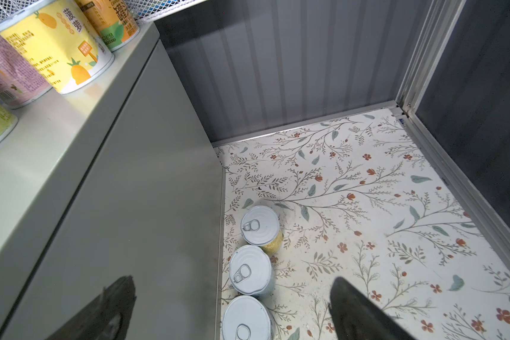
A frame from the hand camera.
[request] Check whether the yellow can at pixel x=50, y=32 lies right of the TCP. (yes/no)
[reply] no
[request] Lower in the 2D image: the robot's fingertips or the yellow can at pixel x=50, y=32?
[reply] the robot's fingertips
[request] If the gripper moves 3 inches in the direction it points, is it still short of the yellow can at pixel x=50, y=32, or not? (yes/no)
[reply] yes
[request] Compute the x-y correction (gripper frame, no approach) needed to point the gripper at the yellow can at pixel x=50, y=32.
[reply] 6.4 inches to the left, 4.5 inches up
